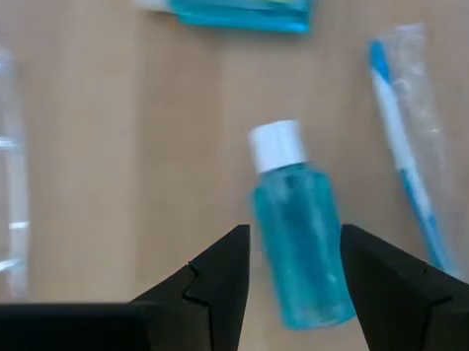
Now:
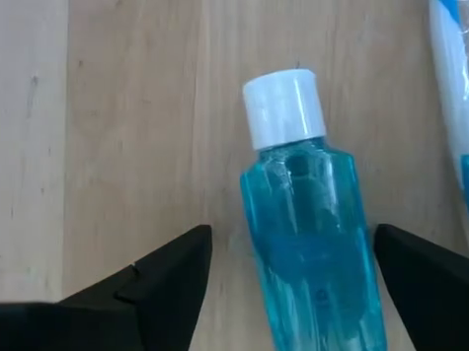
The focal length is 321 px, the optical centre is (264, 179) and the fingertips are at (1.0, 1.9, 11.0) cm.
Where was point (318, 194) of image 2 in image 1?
[301, 201]
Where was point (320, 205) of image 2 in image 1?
[303, 208]
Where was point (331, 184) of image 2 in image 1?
[309, 194]
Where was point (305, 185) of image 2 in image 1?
[294, 197]
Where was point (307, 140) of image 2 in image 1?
[293, 165]
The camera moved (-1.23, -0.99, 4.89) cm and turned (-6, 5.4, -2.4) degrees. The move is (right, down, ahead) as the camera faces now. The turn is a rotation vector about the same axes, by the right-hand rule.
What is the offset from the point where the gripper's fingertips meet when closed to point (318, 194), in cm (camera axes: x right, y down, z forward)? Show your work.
Same point in image 1: (301, 201)
Lens distortion: small
Corrected for the turn = (301, 201) rotated by (6, -5.4, 2.4) degrees = (270, 168)
Shift in x = 270 − 318 = -48 px
Pixels from centre = 270 − 264 = 6 px
Depth = (focal length × move right − pixels from centre × move ahead) / shift = (321 × (-1.23) − 6 × 4.89) / (-48) = (-394.83 − 29.34) / (-48) = -424.17 / (-48) = 8.8 cm
Right of the camera = (x − centre x) × depth / focal length = (318 − 264) × 8.8 / 321 = 1.5 cm
Down from the camera = (y − centre y) × depth / focal length = (194 − 179) × 8.8 / 321 = 0.4 cm
From the fingertips = (right, down, depth) − fingertips = (1.5, 0.4, 8.8) − (1.0, 1.9, 11.0) = (0.5, -1.5, -2.2) cm
Is that point where the fingertips would close? no
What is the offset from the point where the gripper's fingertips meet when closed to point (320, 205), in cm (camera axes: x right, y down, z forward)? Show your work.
Same point in image 1: (303, 208)
Lens distortion: small
Corrected for the turn = (303, 208) rotated by (6, -5.4, 2.4) degrees = (272, 175)
Shift in x = 272 − 320 = -48 px
Pixels from centre = 272 − 264 = 8 px
Depth = (focal length × move right − pixels from centre × move ahead) / shift = (321 × (-1.23) − 8 × 4.89) / (-48) = (-394.83 − 39.12) / (-48) = -433.95 / (-48) = 9.0 cm
Right of the camera = (x − centre x) × depth / focal length = (320 − 264) × 9.0 / 321 = 1.6 cm
Down from the camera = (y − centre y) × depth / focal length = (205 − 179) × 9.0 / 321 = 0.7 cm
From the fingertips = (right, down, depth) − fingertips = (1.6, 0.7, 9.0) − (1.0, 1.9, 11.0) = (0.6, -1.2, -2.0) cm
Is that point where the fingertips would close? maybe
